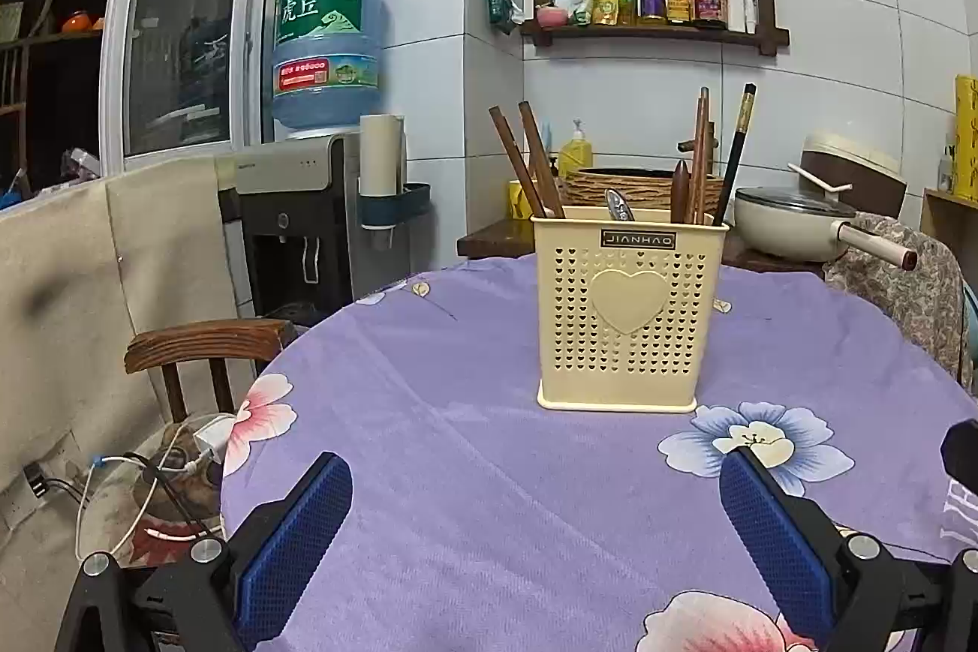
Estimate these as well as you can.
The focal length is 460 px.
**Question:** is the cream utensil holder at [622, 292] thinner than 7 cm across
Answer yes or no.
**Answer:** no

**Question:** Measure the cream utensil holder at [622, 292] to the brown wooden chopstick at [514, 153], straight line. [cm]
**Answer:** 12.5 cm

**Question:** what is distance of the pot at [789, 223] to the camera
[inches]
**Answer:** 31.0 in

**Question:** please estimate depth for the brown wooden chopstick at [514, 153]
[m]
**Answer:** 0.300 m

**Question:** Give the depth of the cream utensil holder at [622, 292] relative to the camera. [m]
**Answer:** 0.329 m

